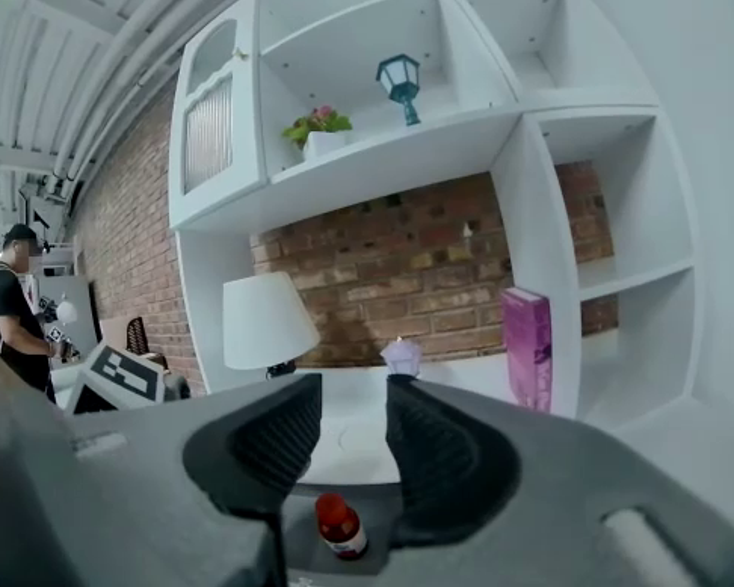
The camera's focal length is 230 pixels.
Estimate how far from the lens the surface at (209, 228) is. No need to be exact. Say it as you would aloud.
forty-eight centimetres
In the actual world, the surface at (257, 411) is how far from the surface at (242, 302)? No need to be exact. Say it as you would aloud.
forty-one centimetres
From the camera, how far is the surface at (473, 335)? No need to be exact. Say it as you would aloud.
fifty-nine centimetres
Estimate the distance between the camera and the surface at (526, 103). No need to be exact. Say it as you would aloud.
twenty-one centimetres
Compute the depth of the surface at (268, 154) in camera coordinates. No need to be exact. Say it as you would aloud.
thirty-four centimetres
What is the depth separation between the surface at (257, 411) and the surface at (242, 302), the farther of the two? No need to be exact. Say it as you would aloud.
thirty-five centimetres
